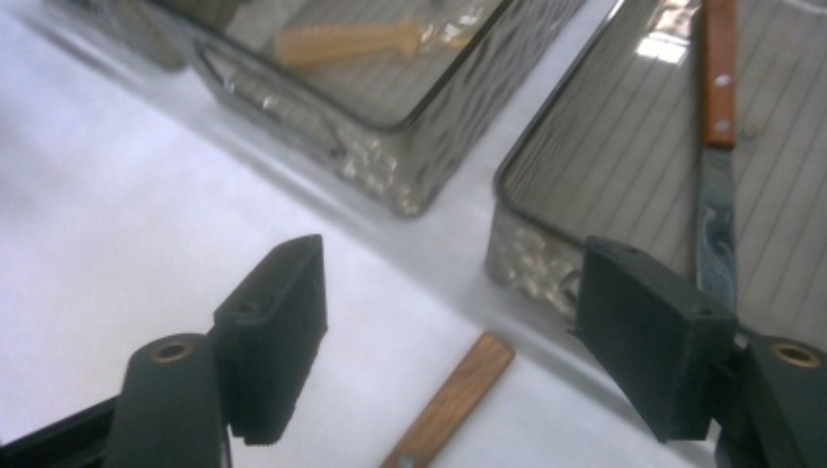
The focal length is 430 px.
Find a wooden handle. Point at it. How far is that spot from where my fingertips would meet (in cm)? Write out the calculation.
Where the fingertips would meet: pixel (446, 258), depth: about 11.2 cm
Wooden handle: pixel (484, 365), depth: about 17.3 cm
Forward = object depth - fingertip depth = 17.3 - 11.2 = 6.1 cm
Right of the fingertips: about 2.1 cm
Down from the fingertips: about 4.7 cm
Straight-line distance = sqrt(forward^2 + right^2 + down^2) = sqrt(6.1^2 + 2.1^2 + 4.7^2) = 8.0 cm
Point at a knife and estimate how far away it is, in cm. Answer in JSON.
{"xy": [716, 279], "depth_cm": 18.1}
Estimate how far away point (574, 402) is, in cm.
17.5
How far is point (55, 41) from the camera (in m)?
0.28
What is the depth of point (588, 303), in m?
0.09
